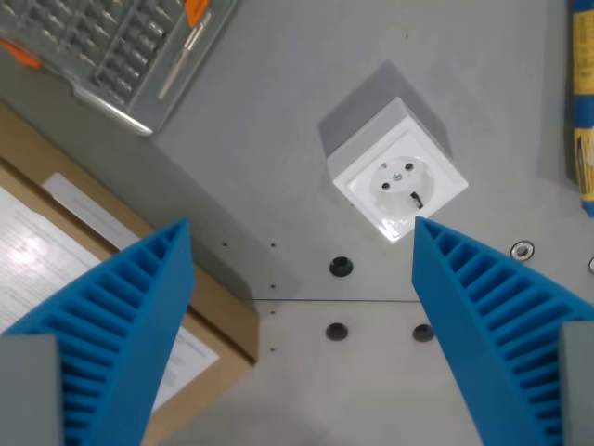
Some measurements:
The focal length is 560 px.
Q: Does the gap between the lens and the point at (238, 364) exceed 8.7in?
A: yes
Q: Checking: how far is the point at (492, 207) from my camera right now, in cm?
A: Relative to the camera, the point at (492, 207) sits at a depth of 40.6cm.
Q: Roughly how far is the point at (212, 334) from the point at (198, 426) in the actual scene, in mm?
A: From the point at (212, 334) to the point at (198, 426) it is 162mm.
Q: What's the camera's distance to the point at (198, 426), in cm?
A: The point at (198, 426) sits 50.3cm from the camera.
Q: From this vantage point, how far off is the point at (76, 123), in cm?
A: The estimated depth of the point at (76, 123) from the camera is 37.9cm.
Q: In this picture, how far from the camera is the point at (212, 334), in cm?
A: The range from the camera to the point at (212, 334) is 38.2cm.
